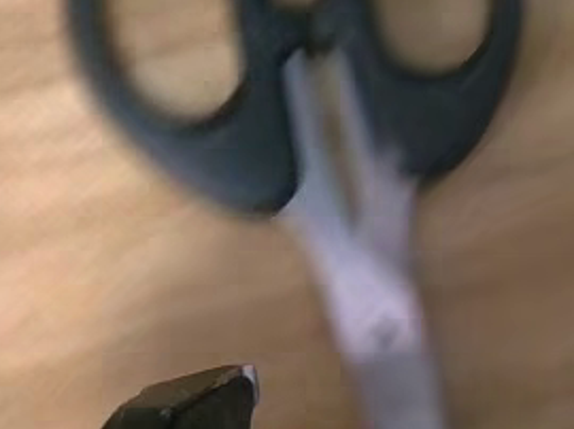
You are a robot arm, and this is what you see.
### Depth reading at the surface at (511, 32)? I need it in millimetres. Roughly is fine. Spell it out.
one hundred thirty-two millimetres

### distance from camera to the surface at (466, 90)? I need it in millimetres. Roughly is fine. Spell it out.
one hundred thirty millimetres

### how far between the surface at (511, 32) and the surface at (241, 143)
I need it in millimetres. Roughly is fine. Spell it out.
forty-five millimetres

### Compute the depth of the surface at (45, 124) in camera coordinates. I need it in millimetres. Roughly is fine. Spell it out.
one hundred forty-five millimetres

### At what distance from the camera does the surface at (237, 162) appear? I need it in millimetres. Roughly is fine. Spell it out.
one hundred thirty millimetres

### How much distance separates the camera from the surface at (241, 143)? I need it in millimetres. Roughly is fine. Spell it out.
one hundred thirty millimetres

